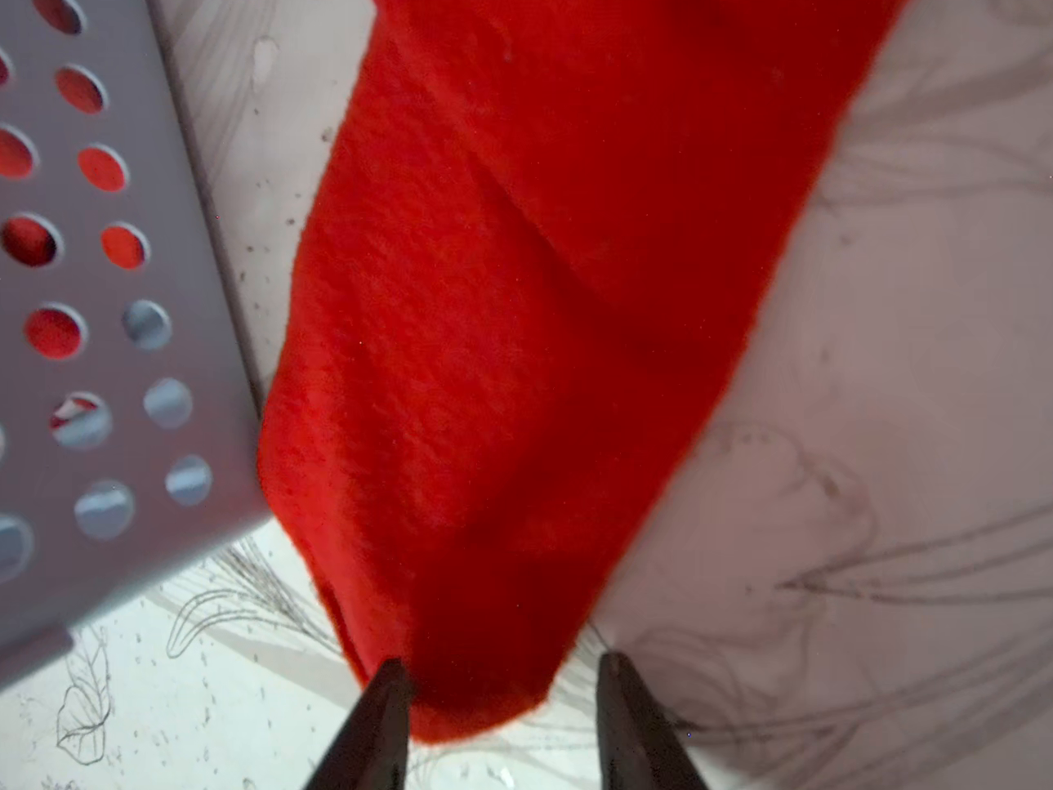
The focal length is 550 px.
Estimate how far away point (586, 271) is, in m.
0.081
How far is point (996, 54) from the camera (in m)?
0.064
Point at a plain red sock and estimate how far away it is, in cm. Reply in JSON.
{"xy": [538, 278], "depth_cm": 8.3}
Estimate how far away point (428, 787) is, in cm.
12.1
